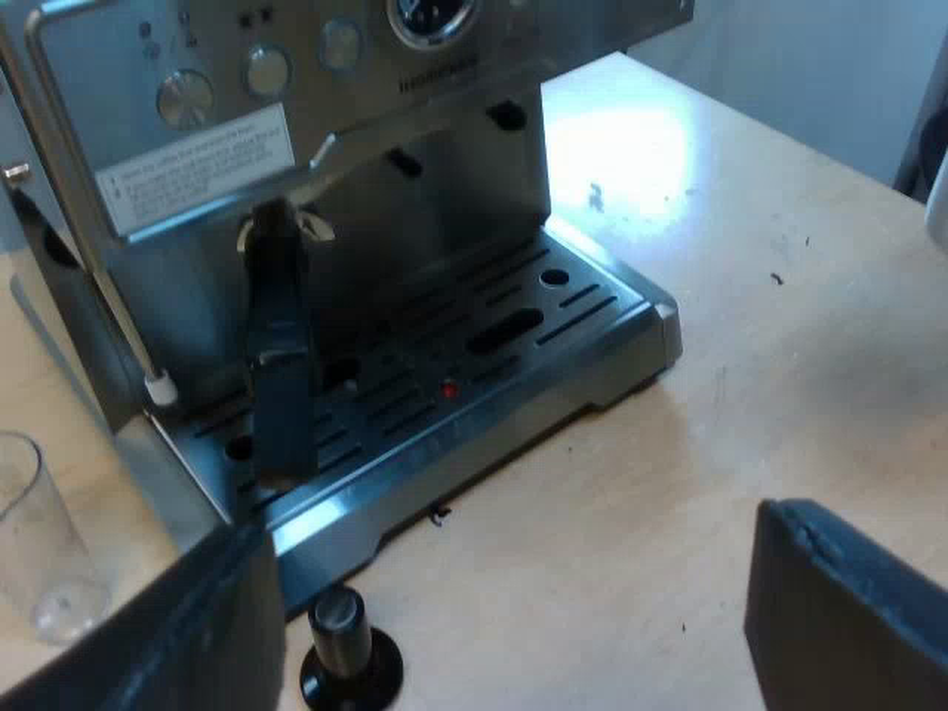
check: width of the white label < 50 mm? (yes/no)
Yes
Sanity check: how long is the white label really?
The physical length of the white label comes to roughly 68 mm.
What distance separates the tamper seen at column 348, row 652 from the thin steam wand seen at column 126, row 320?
The actual distance between the tamper and the thin steam wand is close to 188 mm.
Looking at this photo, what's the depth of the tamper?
The tamper lies at roughly 400 mm from the camera.
